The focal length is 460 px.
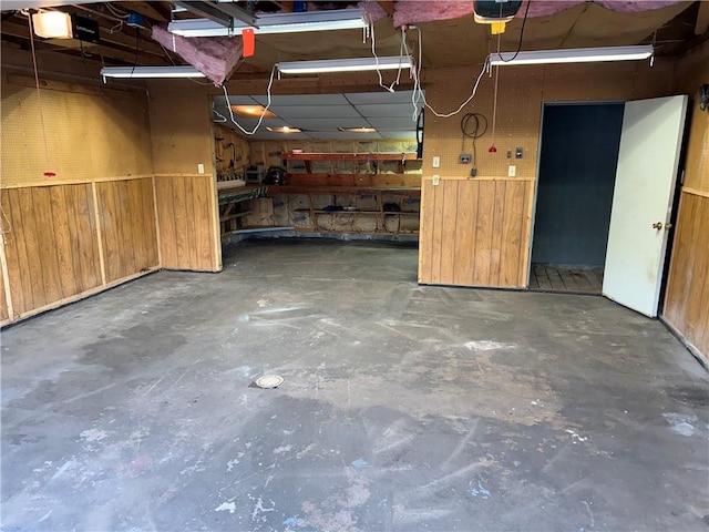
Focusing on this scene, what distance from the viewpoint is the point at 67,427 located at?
2.54 m

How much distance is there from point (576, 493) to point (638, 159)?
3466mm

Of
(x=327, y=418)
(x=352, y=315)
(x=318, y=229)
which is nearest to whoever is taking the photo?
(x=327, y=418)

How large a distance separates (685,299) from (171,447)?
3.89m

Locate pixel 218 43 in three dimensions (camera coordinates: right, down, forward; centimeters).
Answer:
(-103, -168, 345)

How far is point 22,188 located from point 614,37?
5.18 meters

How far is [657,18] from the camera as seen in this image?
10.3 feet

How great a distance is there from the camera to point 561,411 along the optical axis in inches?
105

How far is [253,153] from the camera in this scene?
8422 mm

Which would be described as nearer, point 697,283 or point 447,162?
point 697,283

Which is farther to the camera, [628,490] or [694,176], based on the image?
[694,176]

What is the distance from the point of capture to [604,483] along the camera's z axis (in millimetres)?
2086

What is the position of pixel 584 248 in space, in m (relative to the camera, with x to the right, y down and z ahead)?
(2.99, -0.22, 5.93)

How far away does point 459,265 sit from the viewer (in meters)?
5.17

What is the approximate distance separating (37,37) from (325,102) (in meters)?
2.94

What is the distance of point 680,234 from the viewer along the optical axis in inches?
152

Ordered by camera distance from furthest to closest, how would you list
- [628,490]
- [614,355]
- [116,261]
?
1. [116,261]
2. [614,355]
3. [628,490]

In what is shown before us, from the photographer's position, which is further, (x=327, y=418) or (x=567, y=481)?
(x=327, y=418)

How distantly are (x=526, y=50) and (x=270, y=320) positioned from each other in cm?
333

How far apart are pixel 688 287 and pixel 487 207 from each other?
6.46 feet

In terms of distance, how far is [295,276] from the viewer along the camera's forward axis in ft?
18.6

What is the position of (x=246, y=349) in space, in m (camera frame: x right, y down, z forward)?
(-0.84, 0.65, 3.54)

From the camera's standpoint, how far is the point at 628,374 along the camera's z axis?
312 cm
